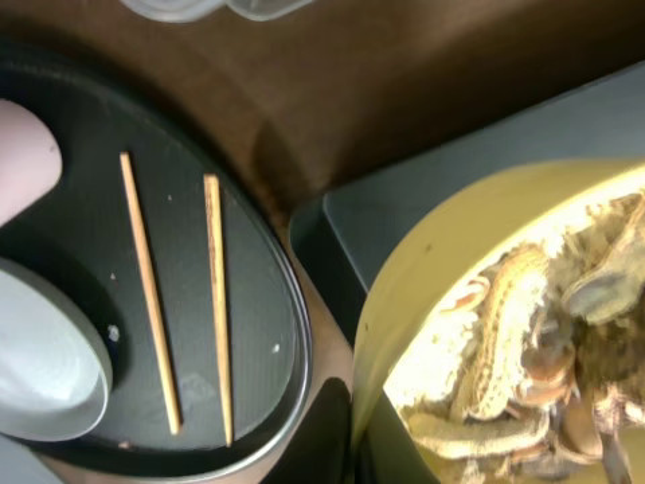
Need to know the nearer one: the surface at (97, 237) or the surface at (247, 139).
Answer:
the surface at (247, 139)
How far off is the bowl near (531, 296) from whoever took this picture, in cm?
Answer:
10.8 cm
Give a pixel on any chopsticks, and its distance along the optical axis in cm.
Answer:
(151, 299), 31.2 cm
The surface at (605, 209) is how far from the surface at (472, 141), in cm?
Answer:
12.8 cm
